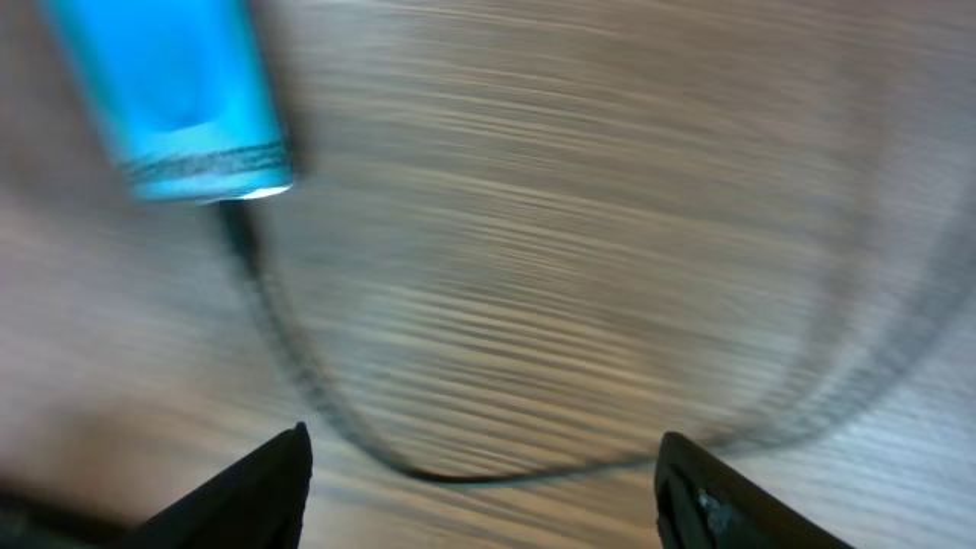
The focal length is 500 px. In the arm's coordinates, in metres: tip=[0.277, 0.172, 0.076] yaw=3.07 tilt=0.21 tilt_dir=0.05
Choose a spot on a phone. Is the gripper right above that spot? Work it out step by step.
Phone: pixel (163, 58)
Going straight down, the gripper lands at: (536, 265)
Gap right in the picture ≈ -0.127 m
Gap up in the picture ≈ 0.064 m
Picture right, in the arm's axes = (cos(yaw), sin(yaw)) = (cos(3.07), sin(3.07)) = (-0.997, 0.072)
Picture up, in the arm's axes = (-sin(yaw), cos(yaw)) = (-0.072, -0.997)
Move = gap right × picture right + gap up × picture up = -0.127 × (-0.997, 0.072) + 0.064 × (-0.072, -0.997) = (0.122, -0.073) m
Target = tip + move = (0.277, 0.172) + (0.122, -0.073) = (0.399, 0.099) m
Distance to move = √(0.122² + (-0.073)²) = 0.142 m
Lined up (within 0.02 m)? 0.142 ≥ 0.02, so no
